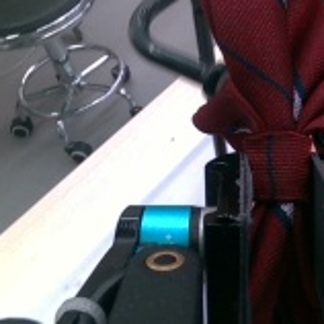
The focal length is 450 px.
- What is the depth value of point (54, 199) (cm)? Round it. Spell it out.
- Forty centimetres
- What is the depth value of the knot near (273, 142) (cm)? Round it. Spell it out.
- Nine centimetres
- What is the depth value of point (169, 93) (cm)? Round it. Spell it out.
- Forty-six centimetres
